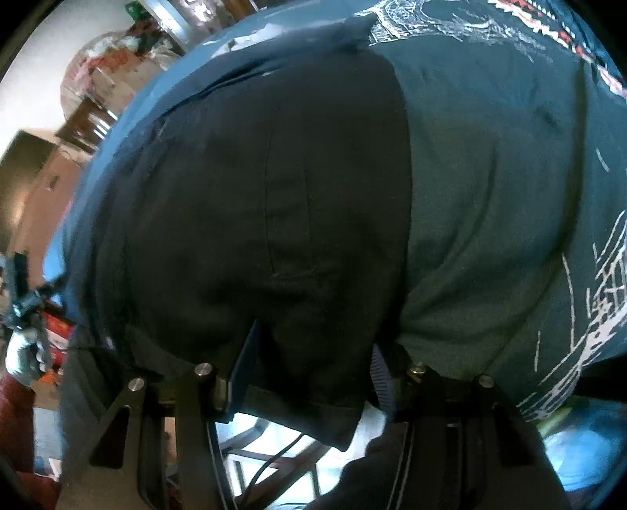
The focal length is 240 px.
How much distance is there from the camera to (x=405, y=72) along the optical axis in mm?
145

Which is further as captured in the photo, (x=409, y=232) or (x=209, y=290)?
(x=209, y=290)

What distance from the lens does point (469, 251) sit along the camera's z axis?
0.092m

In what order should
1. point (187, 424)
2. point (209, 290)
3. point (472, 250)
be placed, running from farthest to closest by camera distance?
point (209, 290) → point (472, 250) → point (187, 424)

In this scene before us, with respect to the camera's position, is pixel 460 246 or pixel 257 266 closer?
pixel 460 246

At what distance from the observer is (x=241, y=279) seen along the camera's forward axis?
0.134 metres

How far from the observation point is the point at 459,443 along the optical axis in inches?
1.75

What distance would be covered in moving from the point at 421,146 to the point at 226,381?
0.474ft

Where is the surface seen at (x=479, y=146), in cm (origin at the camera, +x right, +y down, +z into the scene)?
(9.4, -6.6, 10.0)

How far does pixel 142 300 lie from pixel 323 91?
22.3cm

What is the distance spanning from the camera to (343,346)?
115 mm

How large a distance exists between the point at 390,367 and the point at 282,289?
6.9 cm

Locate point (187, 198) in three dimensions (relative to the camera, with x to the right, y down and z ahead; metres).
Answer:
(-0.095, -0.049, 0.162)

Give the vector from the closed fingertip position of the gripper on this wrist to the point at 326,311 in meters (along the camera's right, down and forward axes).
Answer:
(0.006, -0.012, -0.009)

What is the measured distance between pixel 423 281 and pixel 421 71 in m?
0.181

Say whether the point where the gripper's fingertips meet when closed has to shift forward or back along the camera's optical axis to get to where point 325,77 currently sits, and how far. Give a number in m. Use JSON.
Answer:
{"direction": "forward", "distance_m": 0.034}

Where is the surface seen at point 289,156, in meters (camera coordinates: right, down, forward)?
(-0.014, -0.067, 0.141)

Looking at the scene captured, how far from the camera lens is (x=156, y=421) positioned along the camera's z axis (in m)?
0.054

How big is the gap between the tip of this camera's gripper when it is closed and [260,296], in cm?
3.5

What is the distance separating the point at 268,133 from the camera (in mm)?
156

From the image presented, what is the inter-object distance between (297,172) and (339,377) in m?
0.116

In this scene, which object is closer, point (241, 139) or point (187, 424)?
point (187, 424)

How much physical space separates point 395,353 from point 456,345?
1.32 inches

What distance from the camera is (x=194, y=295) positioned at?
144 millimetres

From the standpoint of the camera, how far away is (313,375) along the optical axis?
12.0 cm

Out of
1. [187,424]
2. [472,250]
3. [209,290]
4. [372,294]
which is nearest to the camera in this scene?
[187,424]

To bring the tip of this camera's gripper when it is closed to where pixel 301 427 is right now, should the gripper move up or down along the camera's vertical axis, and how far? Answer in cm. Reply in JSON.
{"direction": "down", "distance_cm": 6.2}
